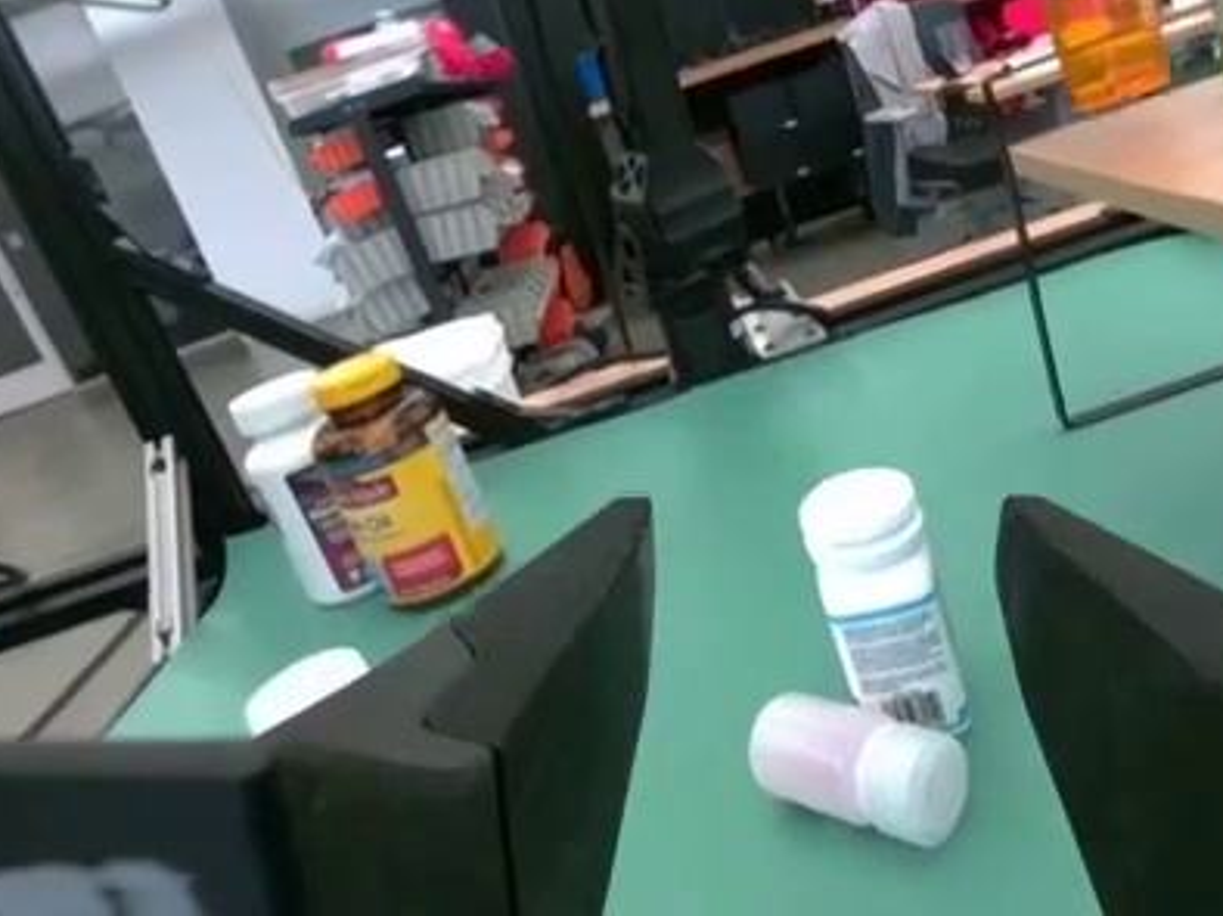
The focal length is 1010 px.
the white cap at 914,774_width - 0.033m
